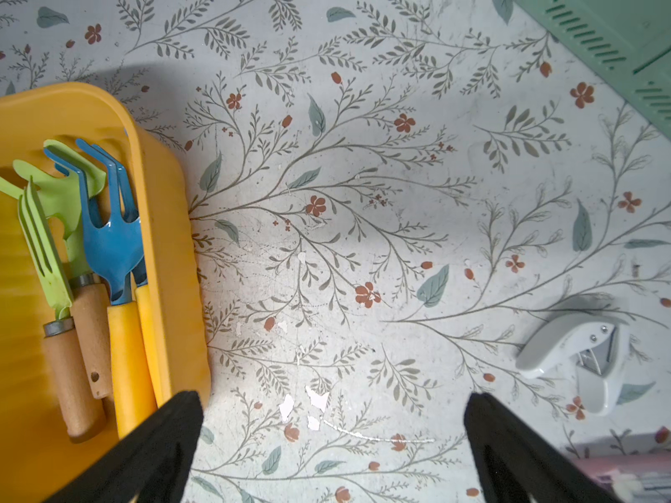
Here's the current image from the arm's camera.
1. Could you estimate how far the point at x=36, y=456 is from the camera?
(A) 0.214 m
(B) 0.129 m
(A)
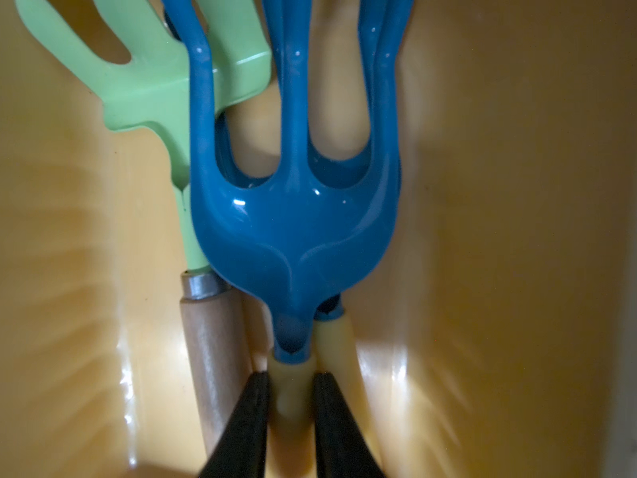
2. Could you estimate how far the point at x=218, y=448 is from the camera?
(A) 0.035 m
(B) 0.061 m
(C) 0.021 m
(B)
